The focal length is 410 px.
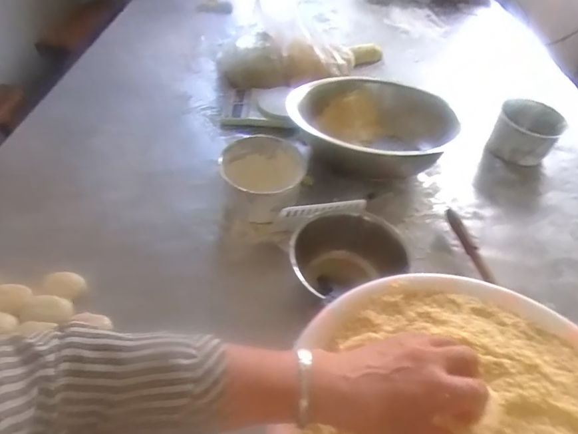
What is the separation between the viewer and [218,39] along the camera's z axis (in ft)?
4.04

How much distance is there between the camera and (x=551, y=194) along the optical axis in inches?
34.19

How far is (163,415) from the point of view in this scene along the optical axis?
31.0 cm

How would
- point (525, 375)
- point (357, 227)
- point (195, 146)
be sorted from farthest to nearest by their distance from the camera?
point (195, 146) > point (357, 227) > point (525, 375)

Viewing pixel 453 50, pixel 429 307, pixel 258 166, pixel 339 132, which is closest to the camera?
pixel 429 307

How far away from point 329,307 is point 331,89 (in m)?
0.62

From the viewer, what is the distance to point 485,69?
1.58m

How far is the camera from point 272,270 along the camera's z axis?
678 millimetres

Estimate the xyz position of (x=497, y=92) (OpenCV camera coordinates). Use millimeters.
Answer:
(848, -504, 1652)

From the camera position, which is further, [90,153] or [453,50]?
[453,50]

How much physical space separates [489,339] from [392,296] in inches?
4.50

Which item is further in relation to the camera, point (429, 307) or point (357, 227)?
point (357, 227)

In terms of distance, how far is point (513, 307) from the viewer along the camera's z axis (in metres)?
0.50

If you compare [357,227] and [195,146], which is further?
[195,146]

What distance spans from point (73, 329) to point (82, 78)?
2.710ft

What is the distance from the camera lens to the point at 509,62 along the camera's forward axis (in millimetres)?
1595

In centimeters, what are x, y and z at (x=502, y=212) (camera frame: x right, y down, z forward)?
(43.0, -0.9, 81.9)

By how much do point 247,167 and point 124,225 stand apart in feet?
0.80

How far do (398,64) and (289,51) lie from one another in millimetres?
635

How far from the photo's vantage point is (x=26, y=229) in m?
0.69

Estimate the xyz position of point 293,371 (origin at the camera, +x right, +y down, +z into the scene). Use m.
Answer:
(0.004, 0.126, 0.331)

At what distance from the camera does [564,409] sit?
410 mm

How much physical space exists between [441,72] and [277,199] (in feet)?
3.84
